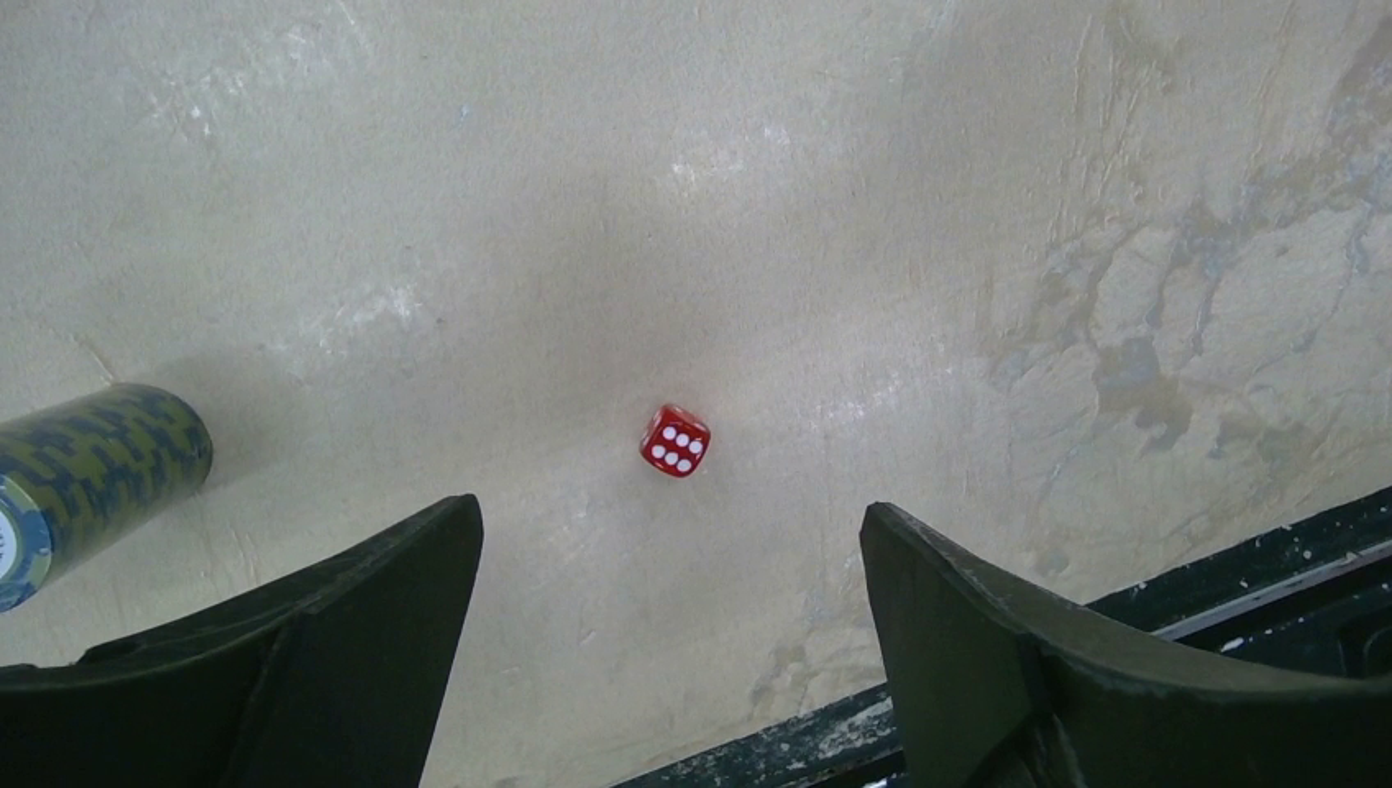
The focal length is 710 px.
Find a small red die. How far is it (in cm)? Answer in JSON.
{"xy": [678, 435], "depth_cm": 22.0}
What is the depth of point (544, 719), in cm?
25.9
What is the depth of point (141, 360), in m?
0.21
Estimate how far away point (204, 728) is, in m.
0.07
